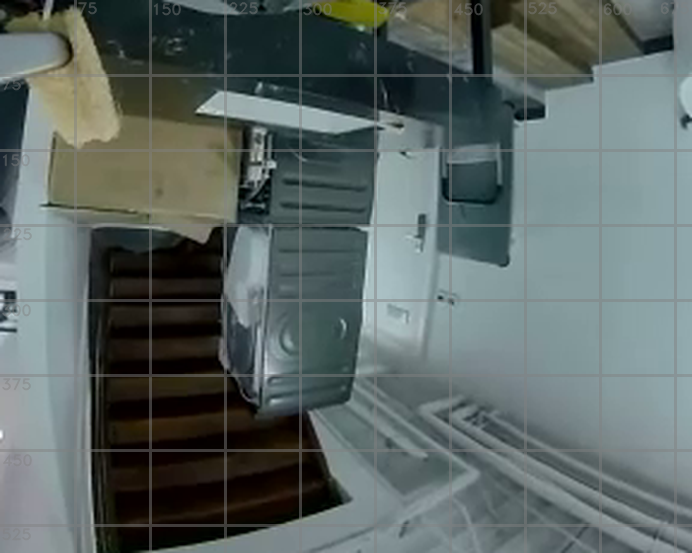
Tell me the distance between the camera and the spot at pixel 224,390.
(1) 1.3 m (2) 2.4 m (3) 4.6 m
(2)
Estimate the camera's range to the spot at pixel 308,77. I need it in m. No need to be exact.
0.6 m
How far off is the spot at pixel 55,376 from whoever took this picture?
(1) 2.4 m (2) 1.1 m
(2)
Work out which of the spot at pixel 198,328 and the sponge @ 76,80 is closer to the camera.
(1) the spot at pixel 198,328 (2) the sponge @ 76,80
(2)
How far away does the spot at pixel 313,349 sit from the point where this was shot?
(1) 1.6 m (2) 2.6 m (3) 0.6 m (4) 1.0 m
(1)
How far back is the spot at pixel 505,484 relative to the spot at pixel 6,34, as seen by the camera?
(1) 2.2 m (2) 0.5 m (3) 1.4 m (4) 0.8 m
(1)
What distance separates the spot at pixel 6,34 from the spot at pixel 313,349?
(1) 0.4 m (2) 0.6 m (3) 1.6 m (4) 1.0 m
(3)
